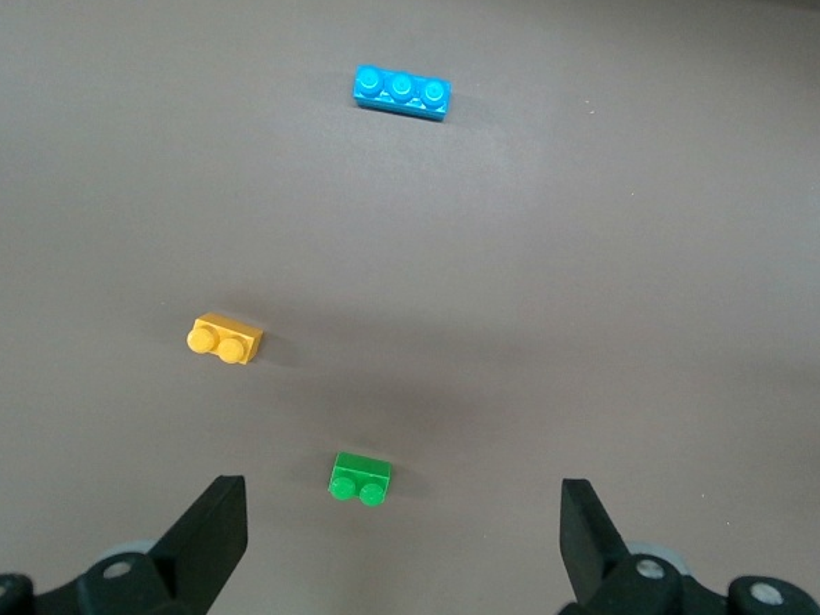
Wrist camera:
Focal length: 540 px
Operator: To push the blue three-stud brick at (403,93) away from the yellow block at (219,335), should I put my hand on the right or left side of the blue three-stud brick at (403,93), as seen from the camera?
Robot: left
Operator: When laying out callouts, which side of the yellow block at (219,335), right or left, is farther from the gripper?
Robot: left
